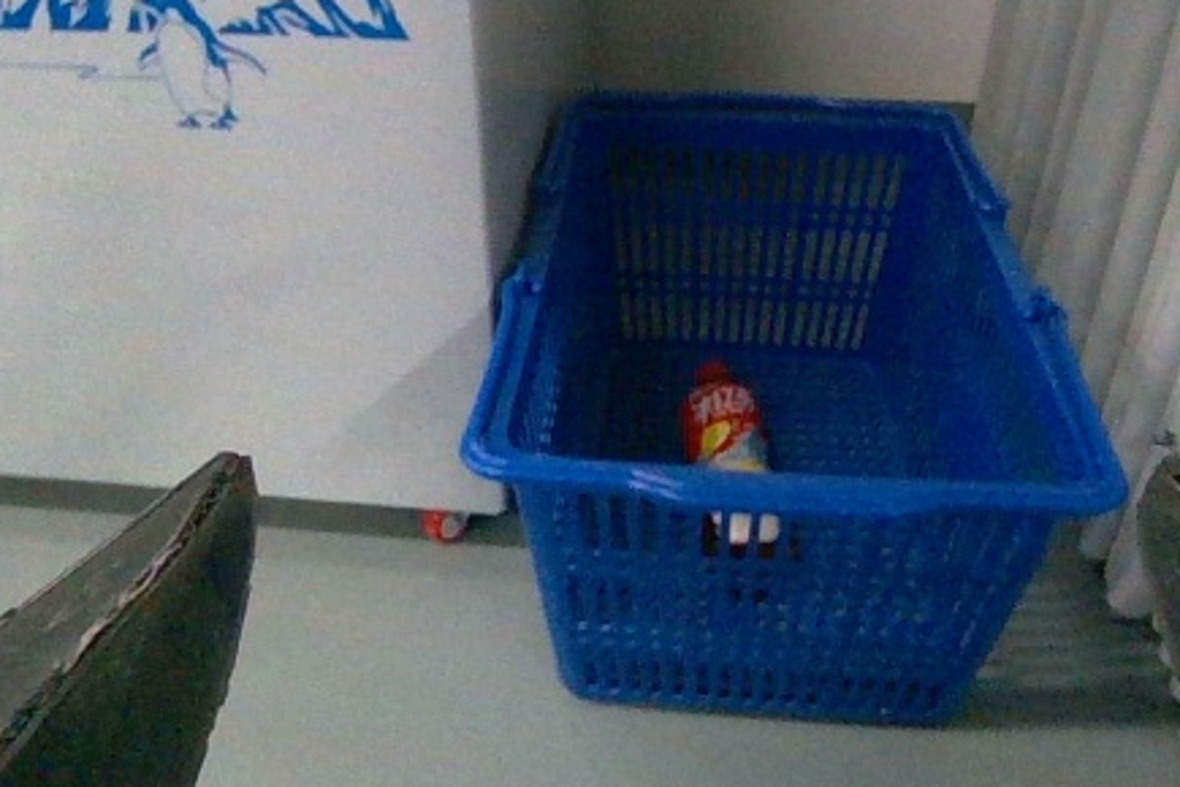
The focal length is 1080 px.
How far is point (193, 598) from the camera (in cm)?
8.6
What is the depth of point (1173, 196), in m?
0.70
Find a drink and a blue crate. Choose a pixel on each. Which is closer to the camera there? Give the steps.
Drink: pixel (728, 419), depth: about 83.6 cm
Blue crate: pixel (804, 609), depth: about 65.0 cm
Compare the depths: 65.0 < 83.6
Answer: blue crate
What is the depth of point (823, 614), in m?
0.65
